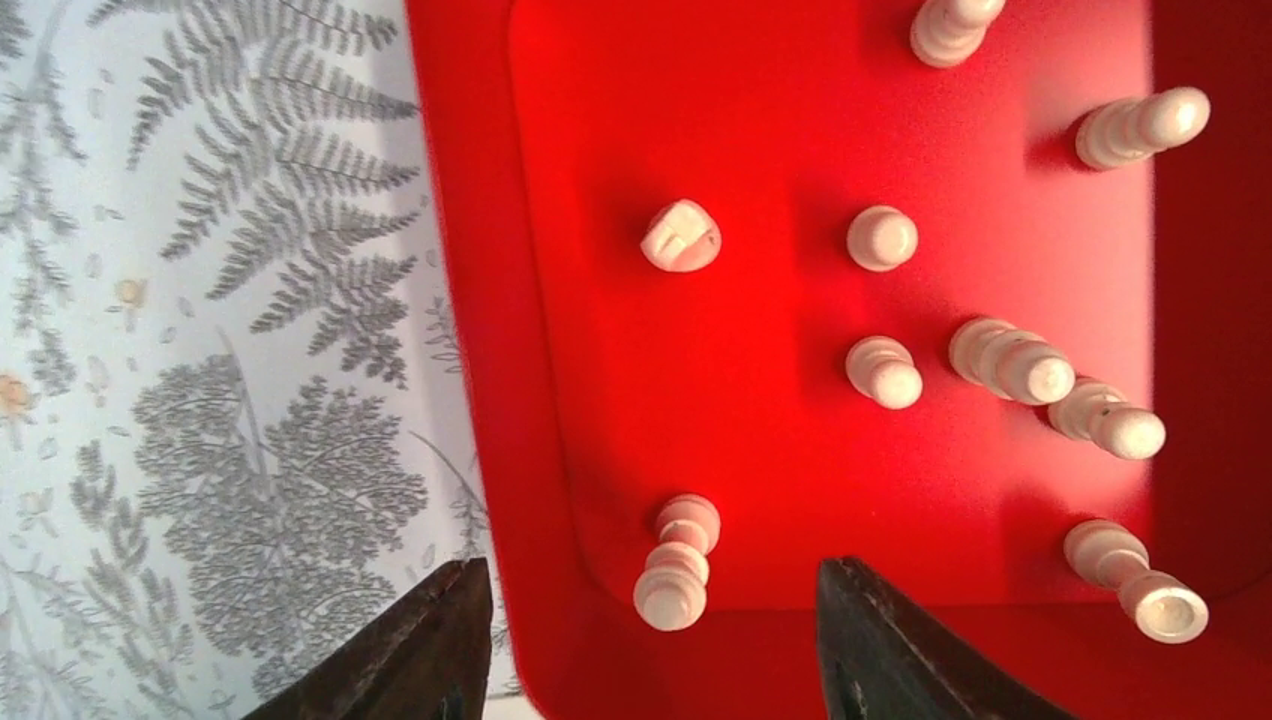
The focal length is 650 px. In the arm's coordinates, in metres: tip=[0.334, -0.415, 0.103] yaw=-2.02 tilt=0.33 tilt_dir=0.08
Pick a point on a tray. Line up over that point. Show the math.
Tray: at (660, 389)
Going straight down, the gripper lands at: (706, 432)
Error right in the image ~ -0.012 m
Error up in the image ~ 0.012 m
Image right, in the arm's axes = (cos(yaw), sin(yaw)) = (cos(-2.02), sin(-2.02)) = (-0.434, -0.901)
Image up, in the arm's axes = (-sin(yaw), cos(yaw)) = (0.901, -0.434)
Move = error right * image right + error up * image up = -0.012 * (-0.434, -0.901) + 0.012 * (0.901, -0.434) = (0.016, 0.006) m
Target = tip + move = (0.334, -0.415) + (0.016, 0.006) = (0.350, -0.409) m
Length of the move = sqrt(0.016**2 + 0.006**2) = 0.017 m
Lined up before moving (within 0.02 m)? 0.017 < 0.02, so yes
